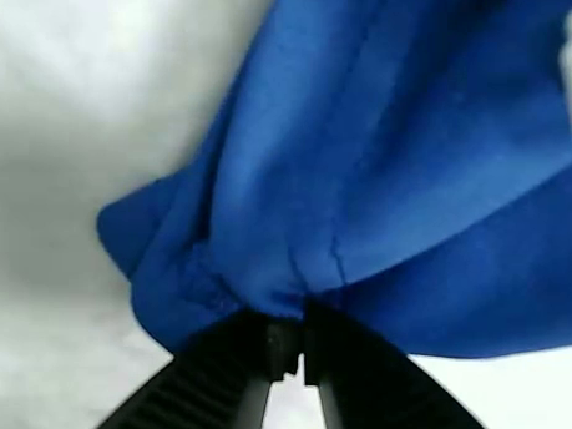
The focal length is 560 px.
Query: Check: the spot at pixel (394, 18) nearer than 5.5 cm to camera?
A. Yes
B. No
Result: B.
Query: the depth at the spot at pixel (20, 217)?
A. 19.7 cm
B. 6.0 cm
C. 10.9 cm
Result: C.
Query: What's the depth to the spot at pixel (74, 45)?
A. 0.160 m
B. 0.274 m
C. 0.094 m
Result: C.
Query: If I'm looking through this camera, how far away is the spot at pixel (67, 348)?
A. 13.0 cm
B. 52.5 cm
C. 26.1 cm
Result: A.
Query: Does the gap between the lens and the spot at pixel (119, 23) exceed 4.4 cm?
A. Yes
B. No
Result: A.
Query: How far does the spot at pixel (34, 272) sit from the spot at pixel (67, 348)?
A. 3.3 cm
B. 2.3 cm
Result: B.
